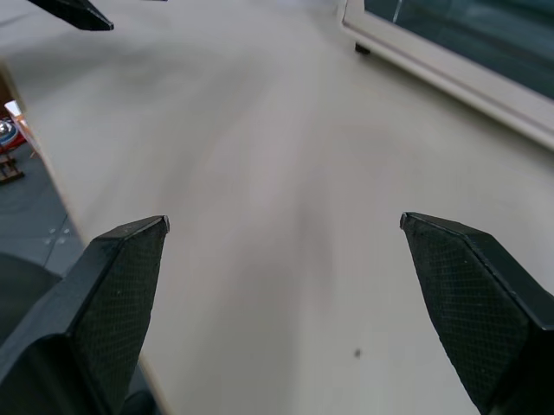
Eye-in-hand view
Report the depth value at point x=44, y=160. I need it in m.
0.259 meters

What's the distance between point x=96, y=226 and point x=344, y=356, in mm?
165 millimeters

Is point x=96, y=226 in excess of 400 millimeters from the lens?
no

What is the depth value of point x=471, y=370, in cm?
6.9 centimeters

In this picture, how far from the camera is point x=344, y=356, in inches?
6.2 inches

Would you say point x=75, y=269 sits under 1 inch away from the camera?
no

